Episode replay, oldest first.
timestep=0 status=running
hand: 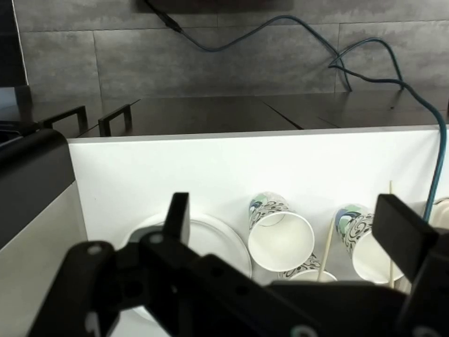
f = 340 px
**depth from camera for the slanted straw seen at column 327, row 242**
56.8 cm

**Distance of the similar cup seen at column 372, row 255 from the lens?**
52.4 cm

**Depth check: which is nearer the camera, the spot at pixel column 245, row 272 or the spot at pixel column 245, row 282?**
The spot at pixel column 245, row 282

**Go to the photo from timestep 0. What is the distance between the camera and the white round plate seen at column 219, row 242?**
57.2 cm

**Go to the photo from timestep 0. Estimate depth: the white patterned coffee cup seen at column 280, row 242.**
51.6 cm

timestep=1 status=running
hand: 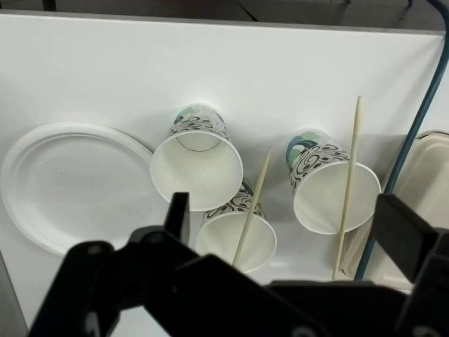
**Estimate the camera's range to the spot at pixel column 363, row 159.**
45.6 cm

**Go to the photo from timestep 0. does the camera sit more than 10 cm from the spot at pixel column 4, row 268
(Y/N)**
Y

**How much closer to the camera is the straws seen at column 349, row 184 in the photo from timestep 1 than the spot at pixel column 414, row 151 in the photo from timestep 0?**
21.4 cm

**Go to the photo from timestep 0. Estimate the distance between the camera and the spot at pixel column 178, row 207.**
13.9 cm

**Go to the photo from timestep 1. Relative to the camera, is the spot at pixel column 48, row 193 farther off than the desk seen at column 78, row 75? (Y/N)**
Y

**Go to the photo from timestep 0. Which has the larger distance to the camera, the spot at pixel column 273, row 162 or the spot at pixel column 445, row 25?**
The spot at pixel column 445, row 25

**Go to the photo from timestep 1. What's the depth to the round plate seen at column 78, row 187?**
45.4 cm

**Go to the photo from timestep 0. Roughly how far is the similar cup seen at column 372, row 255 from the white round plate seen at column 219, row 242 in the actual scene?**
23.8 cm

